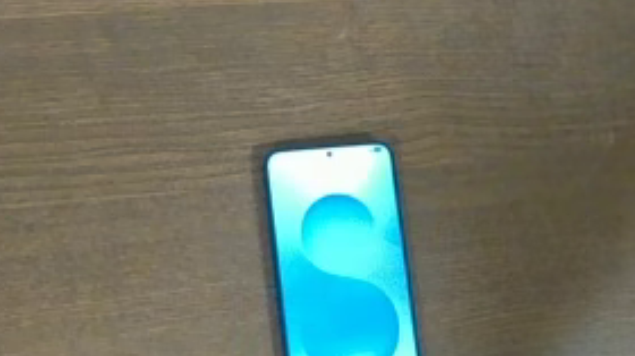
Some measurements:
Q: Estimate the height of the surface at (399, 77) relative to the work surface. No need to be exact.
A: 0 centimeters
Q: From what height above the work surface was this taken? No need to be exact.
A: 40 centimeters
